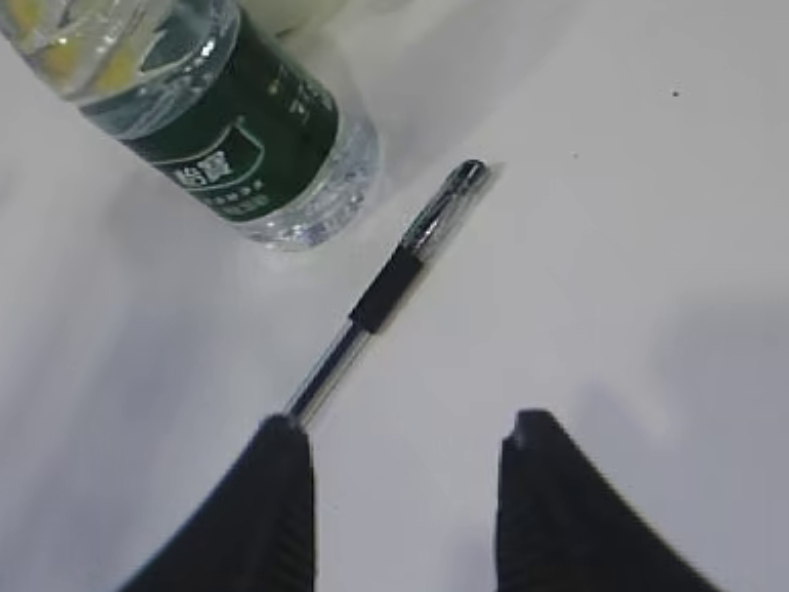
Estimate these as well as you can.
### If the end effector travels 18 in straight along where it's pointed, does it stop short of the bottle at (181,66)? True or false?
False

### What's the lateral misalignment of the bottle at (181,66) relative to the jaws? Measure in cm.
6.2 cm to the left

